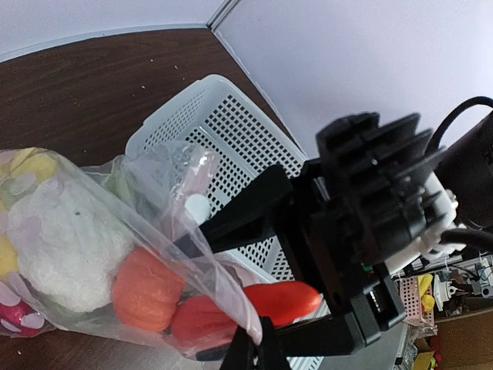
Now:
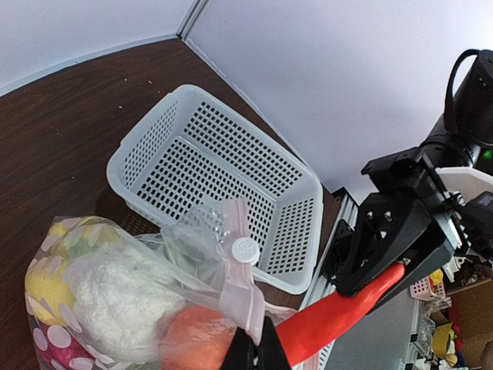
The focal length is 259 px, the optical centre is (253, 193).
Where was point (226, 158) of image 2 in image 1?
[244, 156]
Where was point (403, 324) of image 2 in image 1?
[390, 347]
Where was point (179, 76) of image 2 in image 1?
[205, 66]
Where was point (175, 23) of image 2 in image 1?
[206, 13]
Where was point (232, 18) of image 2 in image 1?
[265, 17]
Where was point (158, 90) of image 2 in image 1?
[183, 76]
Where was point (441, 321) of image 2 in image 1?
[424, 348]
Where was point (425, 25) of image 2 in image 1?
[456, 54]
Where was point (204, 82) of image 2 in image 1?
[230, 76]
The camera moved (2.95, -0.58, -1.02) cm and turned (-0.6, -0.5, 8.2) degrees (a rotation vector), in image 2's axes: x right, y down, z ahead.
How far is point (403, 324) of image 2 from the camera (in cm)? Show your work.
Same point in image 1: (390, 347)
Lens distortion: too large to triangulate
Depth by eye ≈ 67.6 cm
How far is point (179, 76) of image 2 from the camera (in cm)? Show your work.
Same point in image 1: (205, 66)
Lens distortion: too large to triangulate
Depth by eye ≈ 58.6 cm
